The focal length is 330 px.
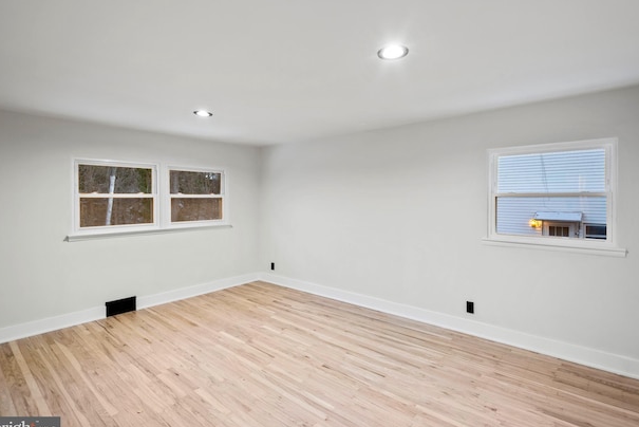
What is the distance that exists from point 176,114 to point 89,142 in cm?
130

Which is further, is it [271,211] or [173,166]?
[271,211]

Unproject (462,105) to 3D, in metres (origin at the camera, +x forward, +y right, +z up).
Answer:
(3.16, 1.37, 1.04)

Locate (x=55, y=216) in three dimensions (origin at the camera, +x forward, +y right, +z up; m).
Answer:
(3.77, -2.95, -0.03)

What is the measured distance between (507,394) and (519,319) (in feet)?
3.36

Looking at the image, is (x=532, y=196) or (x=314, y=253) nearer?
(x=532, y=196)

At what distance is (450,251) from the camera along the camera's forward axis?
3.68 m

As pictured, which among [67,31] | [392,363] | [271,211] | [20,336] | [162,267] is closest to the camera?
[67,31]

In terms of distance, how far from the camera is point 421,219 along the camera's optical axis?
12.7 ft

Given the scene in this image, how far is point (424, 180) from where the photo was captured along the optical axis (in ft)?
12.7

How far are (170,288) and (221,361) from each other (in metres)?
2.18

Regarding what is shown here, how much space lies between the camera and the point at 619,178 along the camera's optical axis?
271 cm

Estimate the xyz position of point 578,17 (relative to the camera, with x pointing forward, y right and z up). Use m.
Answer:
(1.63, 1.29, 0.98)

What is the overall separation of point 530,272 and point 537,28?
229 centimetres

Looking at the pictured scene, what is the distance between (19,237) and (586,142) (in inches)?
220

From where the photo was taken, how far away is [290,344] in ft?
11.0

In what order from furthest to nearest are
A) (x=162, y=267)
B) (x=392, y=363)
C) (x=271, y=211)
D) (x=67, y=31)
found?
1. (x=271, y=211)
2. (x=162, y=267)
3. (x=392, y=363)
4. (x=67, y=31)

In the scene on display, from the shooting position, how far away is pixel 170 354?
3.14 m

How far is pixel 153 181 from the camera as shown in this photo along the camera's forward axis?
4.62m

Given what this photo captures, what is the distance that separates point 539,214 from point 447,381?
1793mm

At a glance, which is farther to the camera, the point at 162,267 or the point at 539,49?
the point at 162,267

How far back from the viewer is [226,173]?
5.42 m

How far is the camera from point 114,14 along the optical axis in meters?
1.64
